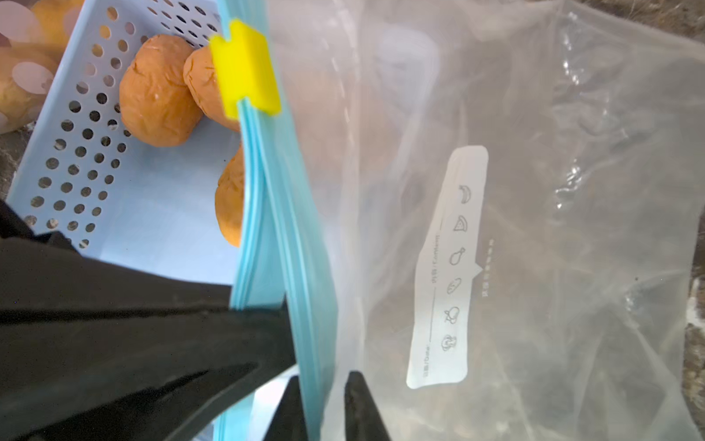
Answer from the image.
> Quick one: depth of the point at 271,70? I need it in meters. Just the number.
0.075
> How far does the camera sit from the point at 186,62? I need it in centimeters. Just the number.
21.8
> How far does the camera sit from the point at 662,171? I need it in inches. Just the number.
8.9
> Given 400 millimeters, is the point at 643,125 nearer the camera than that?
Yes
